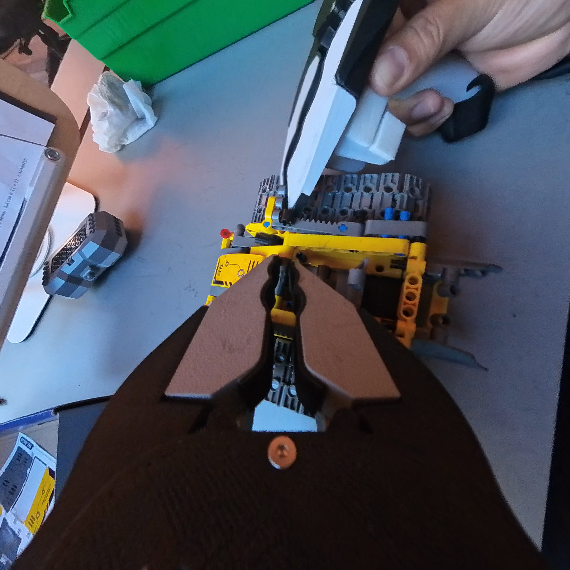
Which lies at the greater depth: the surface at x=274, y=65 or the surface at x=310, y=173? -> the surface at x=274, y=65
The surface at x=141, y=342 and the surface at x=193, y=106: which of them is farther from the lens? -> the surface at x=193, y=106
please estimate depth for the surface at x=511, y=57 -> 13.7 centimetres
